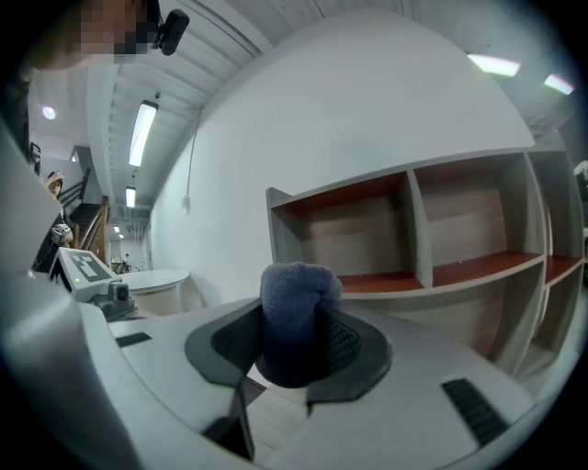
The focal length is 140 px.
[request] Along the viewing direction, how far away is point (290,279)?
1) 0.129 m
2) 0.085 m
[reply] 2
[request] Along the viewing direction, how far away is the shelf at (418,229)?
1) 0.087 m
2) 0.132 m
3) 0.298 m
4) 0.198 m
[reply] 4
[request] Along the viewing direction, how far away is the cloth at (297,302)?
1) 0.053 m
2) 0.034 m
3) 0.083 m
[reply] 3
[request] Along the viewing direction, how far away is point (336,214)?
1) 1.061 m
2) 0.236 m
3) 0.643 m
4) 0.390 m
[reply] 4
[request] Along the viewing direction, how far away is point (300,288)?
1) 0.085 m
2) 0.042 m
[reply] 1
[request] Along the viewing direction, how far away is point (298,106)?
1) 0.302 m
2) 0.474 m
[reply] 2
